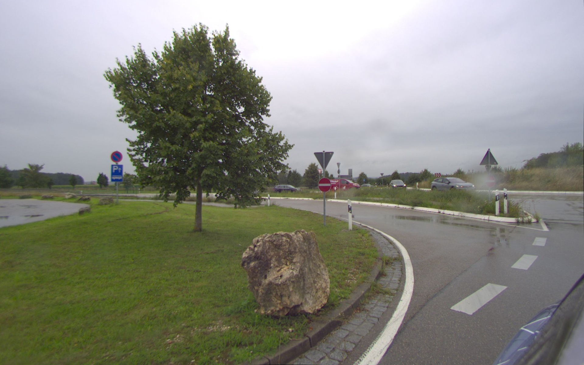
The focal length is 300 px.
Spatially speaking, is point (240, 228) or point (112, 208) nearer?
point (240, 228)

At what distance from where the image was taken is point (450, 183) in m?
28.0

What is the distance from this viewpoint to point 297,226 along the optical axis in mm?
12193

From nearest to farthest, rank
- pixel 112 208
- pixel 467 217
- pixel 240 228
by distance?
pixel 240 228 → pixel 112 208 → pixel 467 217

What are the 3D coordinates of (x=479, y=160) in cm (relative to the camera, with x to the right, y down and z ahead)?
(949, -88, 1495)

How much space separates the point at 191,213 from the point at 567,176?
3538 centimetres

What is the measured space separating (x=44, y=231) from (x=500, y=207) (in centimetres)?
1656

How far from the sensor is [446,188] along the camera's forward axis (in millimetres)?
24217

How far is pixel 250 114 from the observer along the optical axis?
960cm

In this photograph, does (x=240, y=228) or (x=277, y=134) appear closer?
(x=277, y=134)

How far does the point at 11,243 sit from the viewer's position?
6.28 metres

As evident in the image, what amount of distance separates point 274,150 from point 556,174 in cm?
3610

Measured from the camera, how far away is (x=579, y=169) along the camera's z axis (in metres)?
33.4

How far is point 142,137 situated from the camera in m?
7.50

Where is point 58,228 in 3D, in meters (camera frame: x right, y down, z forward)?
(-5.91, 1.23, 7.79)

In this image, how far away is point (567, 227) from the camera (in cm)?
998

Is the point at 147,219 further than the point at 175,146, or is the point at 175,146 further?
the point at 147,219

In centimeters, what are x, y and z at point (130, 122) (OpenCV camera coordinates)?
(-404, -139, 777)

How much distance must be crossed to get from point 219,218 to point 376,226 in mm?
6926

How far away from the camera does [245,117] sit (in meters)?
9.81

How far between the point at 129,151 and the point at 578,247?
11108 millimetres

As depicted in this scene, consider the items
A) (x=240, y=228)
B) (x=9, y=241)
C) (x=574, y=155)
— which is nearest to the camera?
(x=9, y=241)

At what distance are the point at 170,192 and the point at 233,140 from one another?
100 inches
